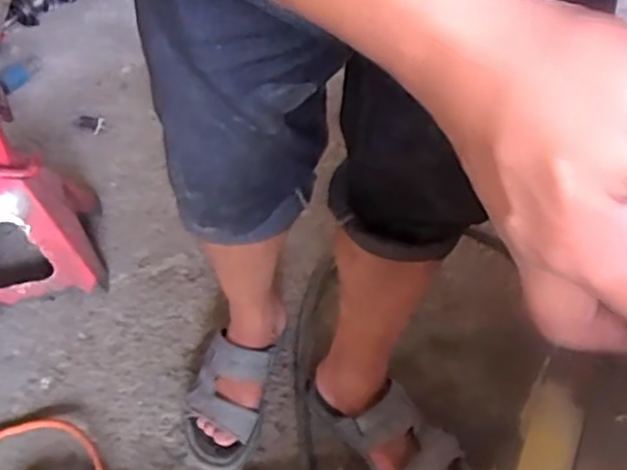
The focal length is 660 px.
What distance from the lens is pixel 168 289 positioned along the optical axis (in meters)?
1.074

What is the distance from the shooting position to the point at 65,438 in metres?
0.895

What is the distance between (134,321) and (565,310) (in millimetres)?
882

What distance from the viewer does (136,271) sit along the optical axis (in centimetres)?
110.1

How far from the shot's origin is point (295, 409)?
947 millimetres

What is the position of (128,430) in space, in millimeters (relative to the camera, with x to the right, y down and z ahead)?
(-265, 273, 921)

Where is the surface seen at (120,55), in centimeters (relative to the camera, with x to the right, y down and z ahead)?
(-49.8, -46.0, 159.5)

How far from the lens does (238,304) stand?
33.41 inches

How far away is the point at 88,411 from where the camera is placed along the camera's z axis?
93.2cm

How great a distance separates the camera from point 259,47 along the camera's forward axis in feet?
1.558

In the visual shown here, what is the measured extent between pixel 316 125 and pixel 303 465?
1.607 feet

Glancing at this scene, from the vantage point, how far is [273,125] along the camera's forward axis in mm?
524

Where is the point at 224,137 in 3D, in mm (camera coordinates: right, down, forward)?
(-77, -83, 540)

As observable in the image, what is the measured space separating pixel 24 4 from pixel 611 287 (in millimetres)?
1717

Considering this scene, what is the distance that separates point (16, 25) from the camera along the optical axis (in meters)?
1.571
